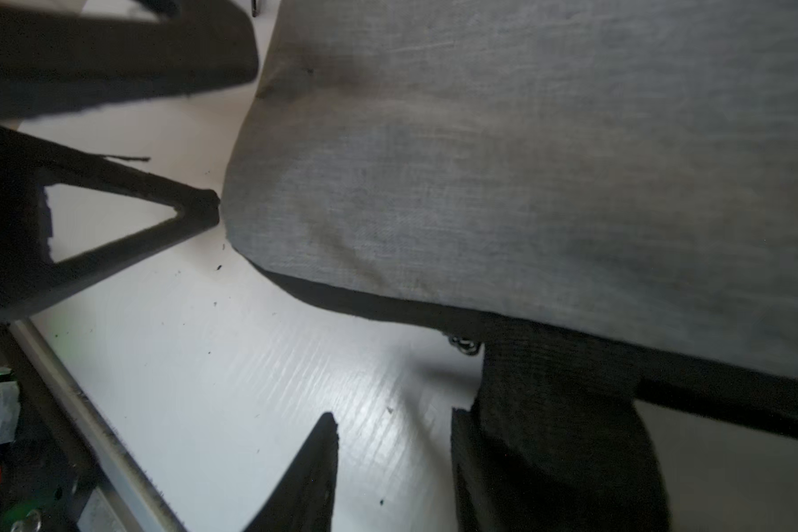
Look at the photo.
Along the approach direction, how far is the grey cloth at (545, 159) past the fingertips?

roughly 1.0 inches

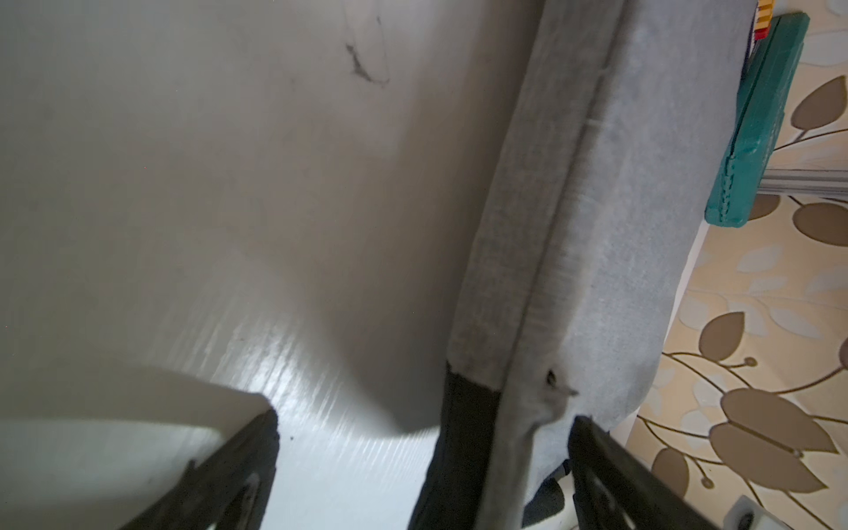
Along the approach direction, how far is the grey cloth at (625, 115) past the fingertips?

roughly 1.2 inches

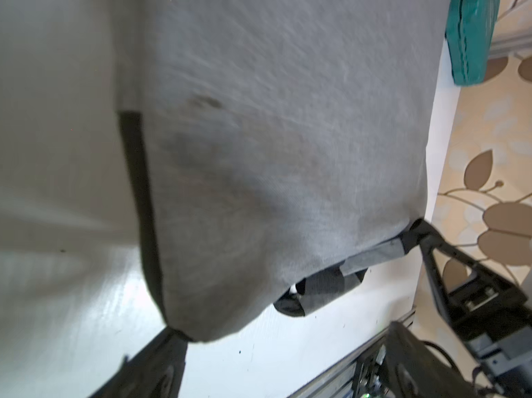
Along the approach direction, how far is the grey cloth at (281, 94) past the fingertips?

roughly 1.5 inches

